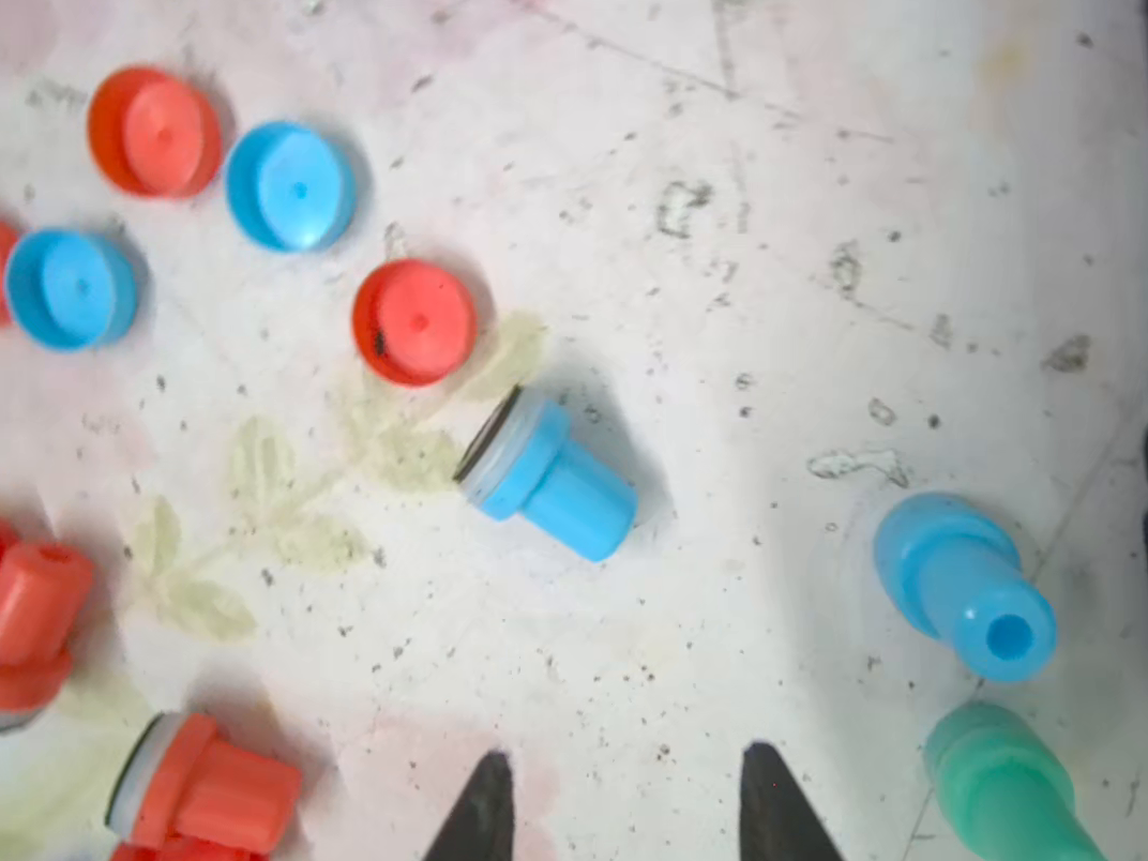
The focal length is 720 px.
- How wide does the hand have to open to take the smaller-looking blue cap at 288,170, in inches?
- About 1.2 in across.
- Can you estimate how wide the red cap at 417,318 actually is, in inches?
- I'd estimate 1.1 in.
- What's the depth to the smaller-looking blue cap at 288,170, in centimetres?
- Approximately 16.0 cm.
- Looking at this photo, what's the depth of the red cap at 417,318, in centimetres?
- 16.2 cm.
